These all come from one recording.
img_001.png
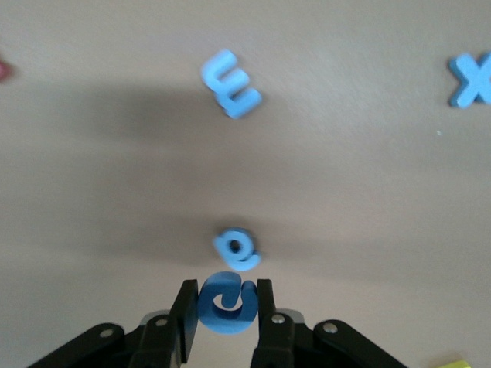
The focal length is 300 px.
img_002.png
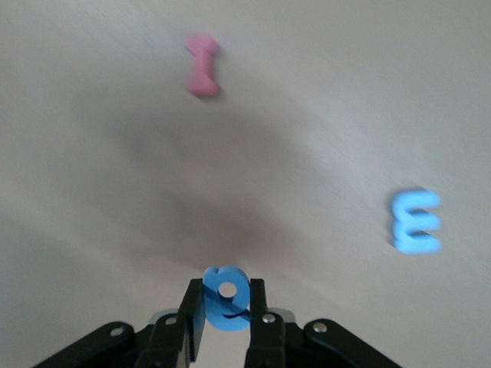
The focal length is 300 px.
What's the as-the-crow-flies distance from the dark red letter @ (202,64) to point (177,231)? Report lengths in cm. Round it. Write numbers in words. ten centimetres
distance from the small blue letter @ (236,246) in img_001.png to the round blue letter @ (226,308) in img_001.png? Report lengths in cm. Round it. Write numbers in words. seven centimetres
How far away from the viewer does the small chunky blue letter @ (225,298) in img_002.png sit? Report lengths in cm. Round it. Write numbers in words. fifteen centimetres
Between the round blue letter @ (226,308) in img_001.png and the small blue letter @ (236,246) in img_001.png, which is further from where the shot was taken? the small blue letter
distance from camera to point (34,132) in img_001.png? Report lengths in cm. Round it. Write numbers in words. twenty centimetres
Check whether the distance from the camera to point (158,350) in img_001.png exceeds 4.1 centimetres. yes
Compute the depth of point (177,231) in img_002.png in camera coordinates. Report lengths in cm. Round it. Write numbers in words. nineteen centimetres
